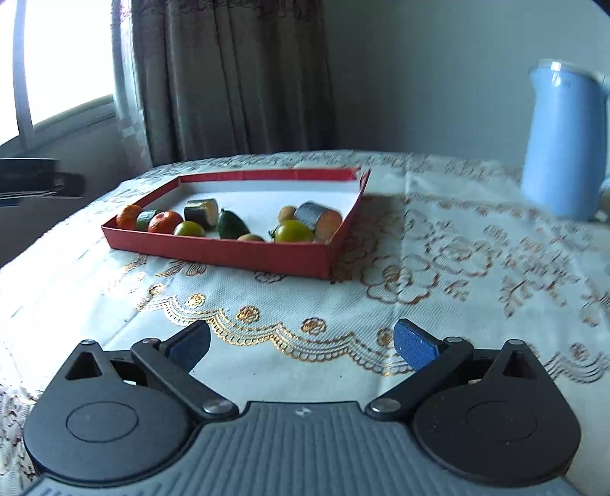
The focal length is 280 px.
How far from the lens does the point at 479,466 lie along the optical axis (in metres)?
0.033

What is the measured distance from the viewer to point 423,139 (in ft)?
3.291

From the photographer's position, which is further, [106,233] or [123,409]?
[106,233]

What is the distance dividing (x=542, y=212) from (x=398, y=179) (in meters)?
0.236

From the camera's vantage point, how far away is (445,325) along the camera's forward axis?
0.585ft

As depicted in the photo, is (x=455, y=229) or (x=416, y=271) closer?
(x=416, y=271)

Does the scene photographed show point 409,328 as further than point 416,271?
No

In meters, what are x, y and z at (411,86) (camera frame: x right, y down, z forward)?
(0.428, -0.655, 0.920)

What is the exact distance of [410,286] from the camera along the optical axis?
21.7 cm

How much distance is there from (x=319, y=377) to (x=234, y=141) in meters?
0.934

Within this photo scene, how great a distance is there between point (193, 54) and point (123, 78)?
0.802 ft

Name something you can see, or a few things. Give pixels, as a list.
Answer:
- blue kettle [564, 141]

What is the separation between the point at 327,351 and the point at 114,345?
6.73 inches

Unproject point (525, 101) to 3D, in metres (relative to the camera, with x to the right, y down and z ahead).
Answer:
(0.784, -0.538, 0.662)

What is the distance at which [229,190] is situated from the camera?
0.433 metres

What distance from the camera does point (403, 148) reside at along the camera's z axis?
108.3cm

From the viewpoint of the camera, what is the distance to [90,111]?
68.3 centimetres

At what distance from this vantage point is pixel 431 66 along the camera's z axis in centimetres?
82.7
